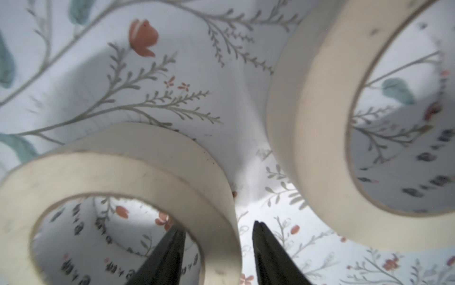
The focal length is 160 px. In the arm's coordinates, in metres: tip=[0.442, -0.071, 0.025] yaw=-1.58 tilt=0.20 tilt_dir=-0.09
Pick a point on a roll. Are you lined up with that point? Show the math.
Roll: pixel (116, 160)
Spot straight below the gripper: (221, 231)
Offset right in the image: about -0.040 m
Offset up in the image: about 0.051 m
Image right, in the arm's axes = (cos(yaw), sin(yaw)) = (cos(-1.58), sin(-1.58)) = (-0.009, -1.000)
Image up, in the arm's axes = (-sin(yaw), cos(yaw)) = (1.000, -0.009)
Move = offset right * image right + offset up * image up = -0.040 * (-0.009, -1.000) + 0.051 * (1.000, -0.009) = (0.051, 0.040) m
New position = tip + move = (0.442, -0.071) + (0.051, 0.040) = (0.493, -0.031) m
Distance to move = sqrt(0.051^2 + 0.040^2) = 0.065 m
Lined up (within 0.02 m)? 0.065 >= 0.02, so no
